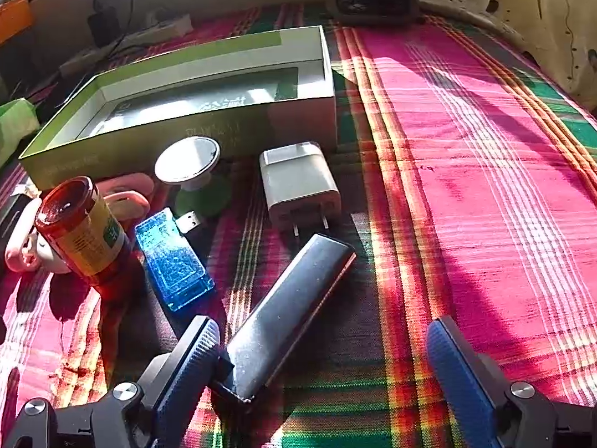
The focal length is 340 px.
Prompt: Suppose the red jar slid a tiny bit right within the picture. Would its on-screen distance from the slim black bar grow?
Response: no

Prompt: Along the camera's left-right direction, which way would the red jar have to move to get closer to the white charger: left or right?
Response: right

